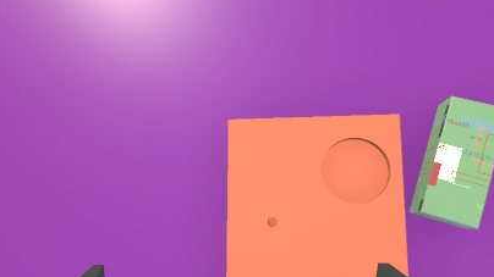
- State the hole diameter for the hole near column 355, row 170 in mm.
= 34
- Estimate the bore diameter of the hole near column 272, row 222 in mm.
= 5
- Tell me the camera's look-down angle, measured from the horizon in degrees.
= 77
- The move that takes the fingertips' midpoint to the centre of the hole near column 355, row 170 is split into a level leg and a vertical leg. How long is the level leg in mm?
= 71
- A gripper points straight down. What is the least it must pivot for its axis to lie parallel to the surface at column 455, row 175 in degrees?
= 90
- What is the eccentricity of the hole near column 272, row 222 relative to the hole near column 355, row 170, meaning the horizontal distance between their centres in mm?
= 50
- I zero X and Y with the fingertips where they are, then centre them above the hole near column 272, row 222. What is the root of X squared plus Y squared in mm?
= 23
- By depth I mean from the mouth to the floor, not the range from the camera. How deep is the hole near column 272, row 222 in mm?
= 6
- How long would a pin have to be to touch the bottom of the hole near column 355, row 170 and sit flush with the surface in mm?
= 5
